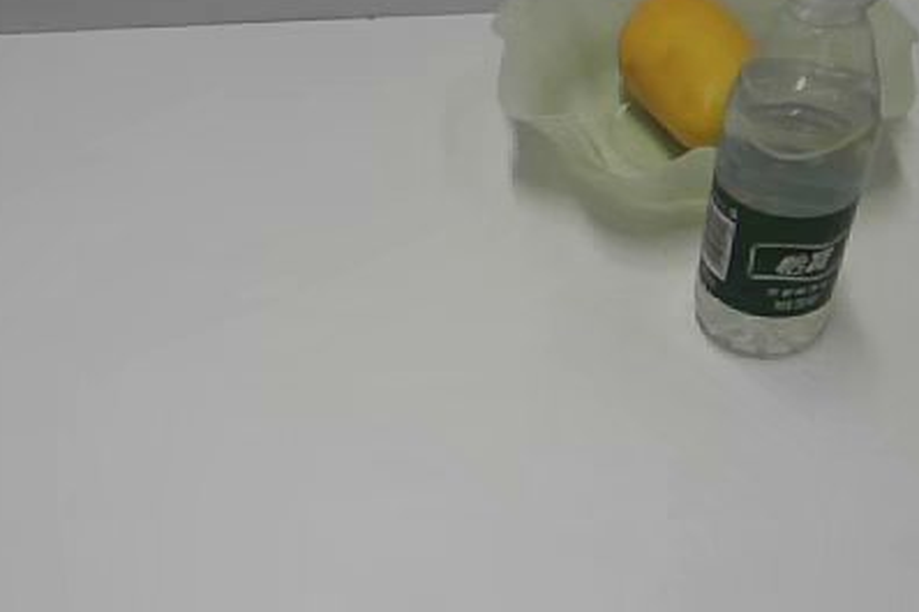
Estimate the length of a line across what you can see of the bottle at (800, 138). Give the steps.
True span: about 5.5 cm
Edge pixels: (726, 124), (871, 153)
Apparent span = sqrt((871 - 726)^2 + (153 - 124)^2) = 148 px
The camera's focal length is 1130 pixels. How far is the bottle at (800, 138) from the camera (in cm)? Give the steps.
Distance from the camera = focal length * true span / apparent span = 1130 * 5.5 / 148 = 42.0 cm
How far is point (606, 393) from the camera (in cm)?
47.9
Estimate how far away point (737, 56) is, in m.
0.559
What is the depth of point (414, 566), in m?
0.421
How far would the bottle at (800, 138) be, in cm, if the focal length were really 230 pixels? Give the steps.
Distance from the camera = focal length * true span / apparent span = 230 * 5.5 / 148 = 8.5 cm
